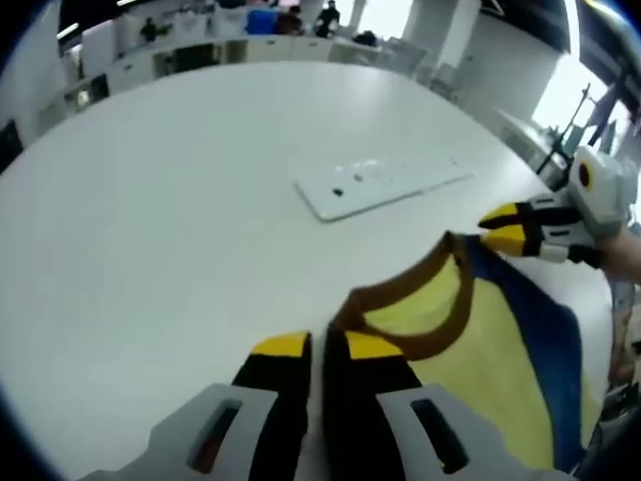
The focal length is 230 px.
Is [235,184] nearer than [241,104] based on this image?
Yes

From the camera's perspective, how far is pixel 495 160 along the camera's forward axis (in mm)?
387

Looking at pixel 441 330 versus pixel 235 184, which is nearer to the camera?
pixel 441 330

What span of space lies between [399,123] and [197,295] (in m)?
0.391

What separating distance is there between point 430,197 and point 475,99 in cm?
512.7

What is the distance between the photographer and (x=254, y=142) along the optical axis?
23.5 centimetres

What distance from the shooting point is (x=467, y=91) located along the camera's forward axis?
330.9cm

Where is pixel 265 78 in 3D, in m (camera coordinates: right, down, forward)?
(-0.119, -0.344, 0.396)

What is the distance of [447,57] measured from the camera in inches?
97.49

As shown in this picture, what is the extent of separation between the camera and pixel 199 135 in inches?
9.14

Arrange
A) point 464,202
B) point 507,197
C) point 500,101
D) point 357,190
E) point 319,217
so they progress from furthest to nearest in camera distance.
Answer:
point 500,101 → point 507,197 → point 464,202 → point 357,190 → point 319,217

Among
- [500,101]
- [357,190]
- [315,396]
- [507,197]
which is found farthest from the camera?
[500,101]

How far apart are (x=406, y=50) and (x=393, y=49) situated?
22.0 centimetres

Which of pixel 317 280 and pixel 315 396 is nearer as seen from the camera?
pixel 315 396

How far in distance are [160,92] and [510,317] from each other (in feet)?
2.171

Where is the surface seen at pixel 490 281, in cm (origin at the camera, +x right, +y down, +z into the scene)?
(16.1, 4.0, 17.4)

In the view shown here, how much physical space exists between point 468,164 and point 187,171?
0.410 m

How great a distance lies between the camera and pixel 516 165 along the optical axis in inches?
16.73

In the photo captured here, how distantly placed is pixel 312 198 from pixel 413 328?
0.132 meters

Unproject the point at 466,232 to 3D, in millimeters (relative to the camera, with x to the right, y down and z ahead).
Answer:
(156, -7, 212)

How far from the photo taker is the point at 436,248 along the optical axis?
18.2 centimetres

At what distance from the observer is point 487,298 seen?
0.163m

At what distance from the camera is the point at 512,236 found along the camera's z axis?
159mm
